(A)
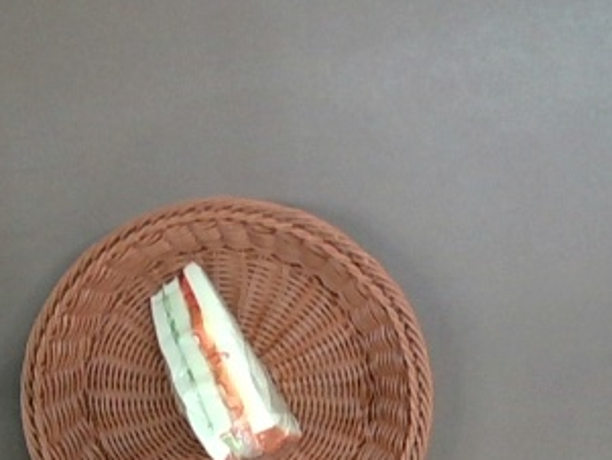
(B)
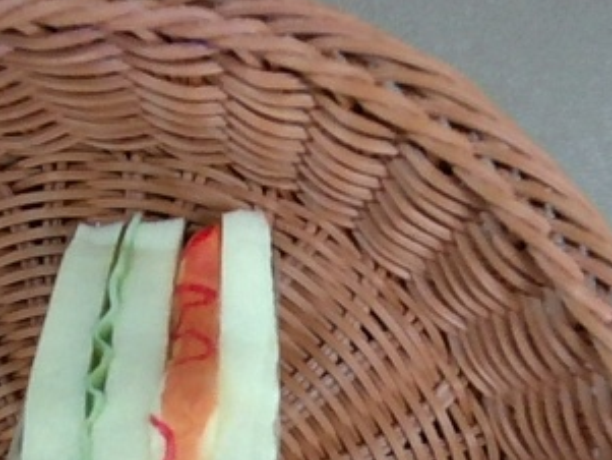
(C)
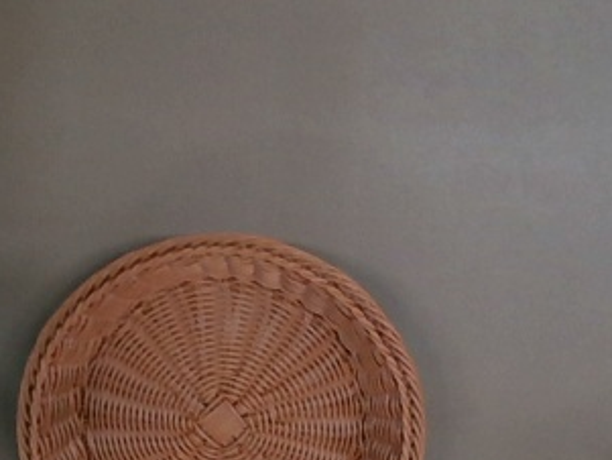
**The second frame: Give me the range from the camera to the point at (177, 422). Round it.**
14 centimetres.

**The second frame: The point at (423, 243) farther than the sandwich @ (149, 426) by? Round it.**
4 centimetres.

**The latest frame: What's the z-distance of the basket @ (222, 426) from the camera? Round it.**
59 centimetres.

